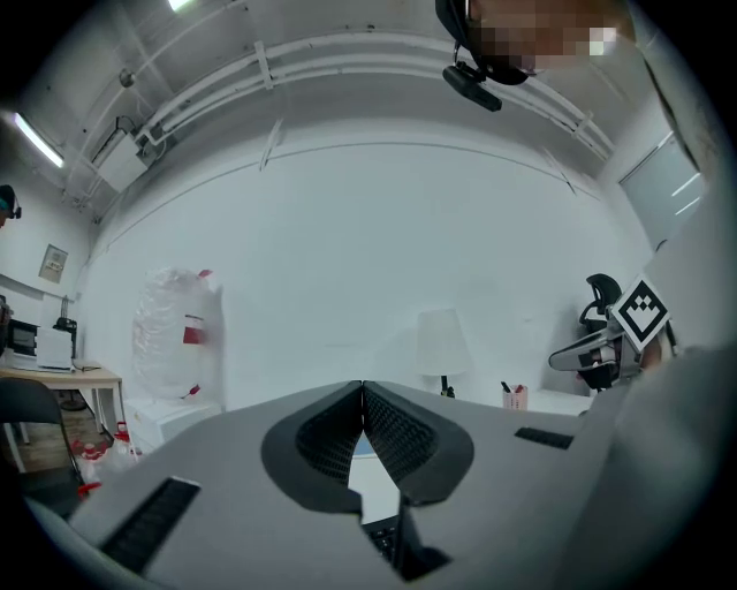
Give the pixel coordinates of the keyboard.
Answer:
(386, 538)

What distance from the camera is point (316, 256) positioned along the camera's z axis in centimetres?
66.2

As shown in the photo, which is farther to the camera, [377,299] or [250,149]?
[250,149]

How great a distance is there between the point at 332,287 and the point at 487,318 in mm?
610

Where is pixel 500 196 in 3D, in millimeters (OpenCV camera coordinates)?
(752, -555, 768)

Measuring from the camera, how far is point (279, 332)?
0.585 m

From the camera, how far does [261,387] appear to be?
52.9 centimetres

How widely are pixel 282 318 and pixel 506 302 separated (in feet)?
2.923

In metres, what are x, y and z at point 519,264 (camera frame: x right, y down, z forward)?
(0.715, -0.139, 0.657)

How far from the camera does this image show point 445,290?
62.4 cm

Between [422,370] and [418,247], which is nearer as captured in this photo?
[422,370]

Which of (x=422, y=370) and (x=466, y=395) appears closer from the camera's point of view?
(x=422, y=370)

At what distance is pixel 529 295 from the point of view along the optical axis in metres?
0.618

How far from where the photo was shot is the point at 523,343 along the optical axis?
564 millimetres

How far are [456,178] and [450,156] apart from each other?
0.225 m

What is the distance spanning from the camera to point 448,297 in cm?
61.7

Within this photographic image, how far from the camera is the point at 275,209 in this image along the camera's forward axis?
0.732 meters

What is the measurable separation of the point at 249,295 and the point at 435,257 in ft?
2.514
